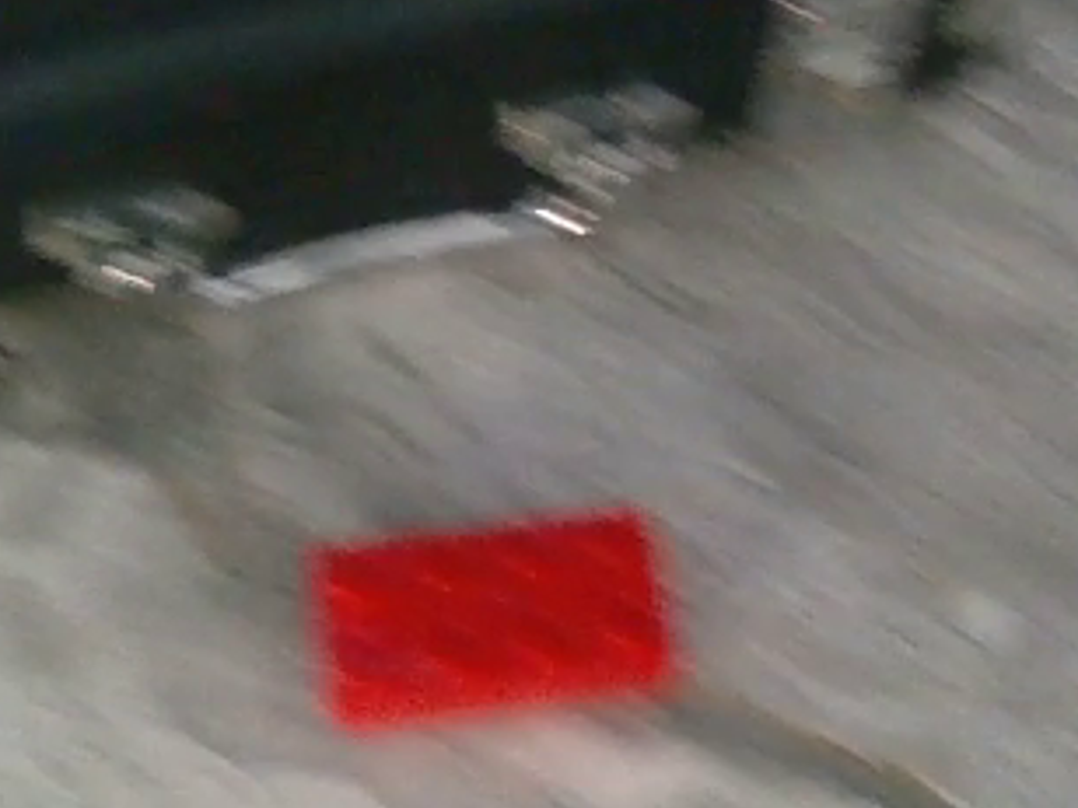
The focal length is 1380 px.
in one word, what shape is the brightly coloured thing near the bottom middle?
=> rectangle
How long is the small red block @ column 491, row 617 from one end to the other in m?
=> Tip to tip, the small red block @ column 491, row 617 measures about 0.065m.
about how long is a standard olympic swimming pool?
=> an olympic pool is 50 metres long.
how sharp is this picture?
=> it's not sharp at all, there's heavy streaky blur across most of it.
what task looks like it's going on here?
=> it's hard to say for sure, but the camera may be moving toward the red piece to pick it up.
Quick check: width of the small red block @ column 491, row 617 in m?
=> For the small red block @ column 491, row 617, the width is 0.034m.
